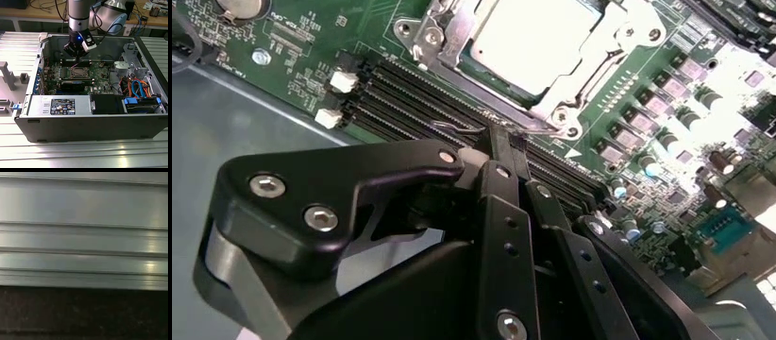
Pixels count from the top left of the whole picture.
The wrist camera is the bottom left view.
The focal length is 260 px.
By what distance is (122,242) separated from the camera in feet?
0.768

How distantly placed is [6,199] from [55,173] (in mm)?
48

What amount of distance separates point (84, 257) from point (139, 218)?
0.194 ft

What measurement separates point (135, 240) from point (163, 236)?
25 mm

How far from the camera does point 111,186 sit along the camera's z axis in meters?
0.236

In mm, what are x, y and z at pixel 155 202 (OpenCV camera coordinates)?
(62, -47, 239)

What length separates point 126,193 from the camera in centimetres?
23.7

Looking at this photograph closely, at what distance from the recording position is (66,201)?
0.231 meters

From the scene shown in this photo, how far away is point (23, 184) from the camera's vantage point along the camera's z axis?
0.227 metres

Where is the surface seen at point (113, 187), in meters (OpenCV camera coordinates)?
(0.025, -0.059, 0.236)

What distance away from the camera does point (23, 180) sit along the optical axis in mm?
227

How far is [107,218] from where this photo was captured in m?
0.233

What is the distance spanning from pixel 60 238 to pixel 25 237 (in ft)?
0.101

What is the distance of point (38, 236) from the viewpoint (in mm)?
227

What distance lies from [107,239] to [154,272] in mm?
50

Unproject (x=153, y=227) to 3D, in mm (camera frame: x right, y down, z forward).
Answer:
(60, -24, 236)

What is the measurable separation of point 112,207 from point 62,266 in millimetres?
68

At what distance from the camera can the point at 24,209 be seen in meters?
0.226
